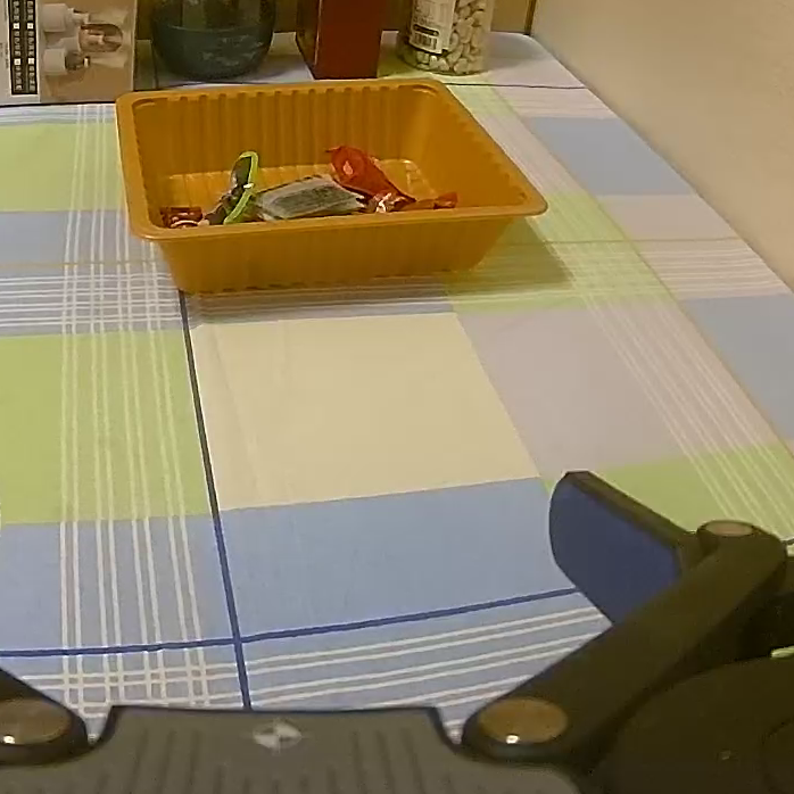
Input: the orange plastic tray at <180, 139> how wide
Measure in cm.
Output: 27.4 centimeters.
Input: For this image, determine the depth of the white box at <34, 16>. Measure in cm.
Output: 72.4 centimeters.
